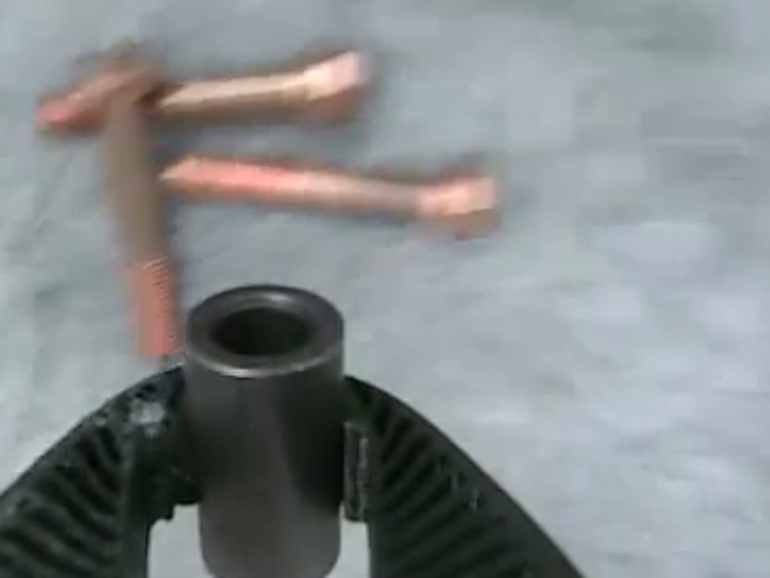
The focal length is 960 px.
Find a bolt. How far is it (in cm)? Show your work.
Location: (456, 201)
Edges: (160, 182), (497, 206)
Span in pixels = √((497 - 160)² + (206 - 182)²) = 338 px
Real span ≈ 8.0 cm
Depth = focal length · real span / span in pixels = 960 · 8.0 / 338 = 22.7 cm
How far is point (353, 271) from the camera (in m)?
0.232
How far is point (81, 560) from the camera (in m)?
0.096
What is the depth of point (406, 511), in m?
0.107
